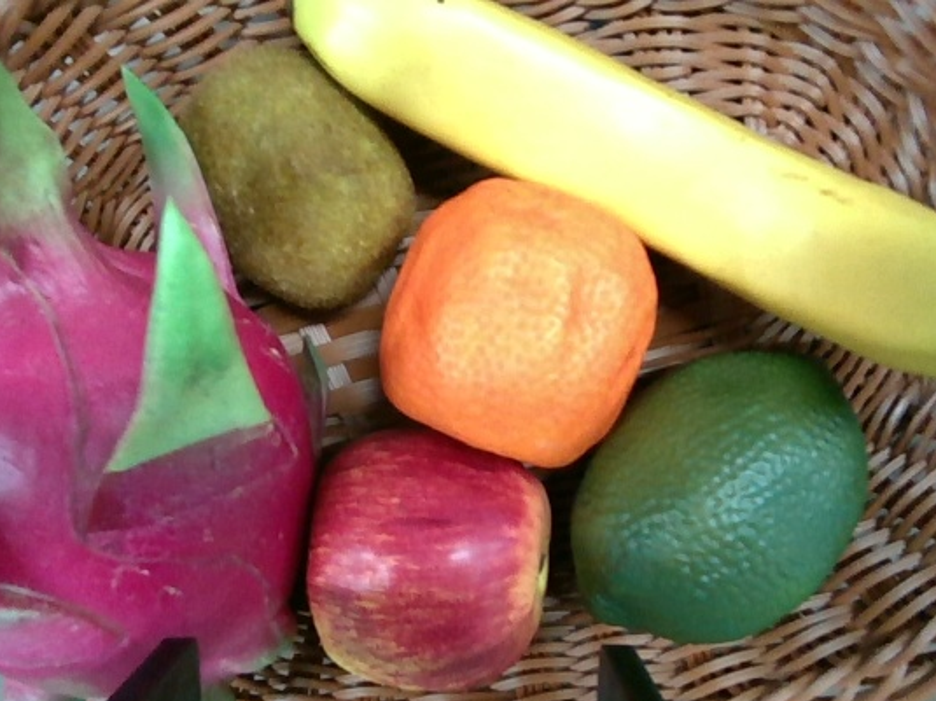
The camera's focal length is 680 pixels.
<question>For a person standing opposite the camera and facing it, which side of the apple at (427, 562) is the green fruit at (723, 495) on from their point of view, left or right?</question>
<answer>left</answer>
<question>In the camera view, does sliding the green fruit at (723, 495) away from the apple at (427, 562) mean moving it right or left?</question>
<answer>right</answer>
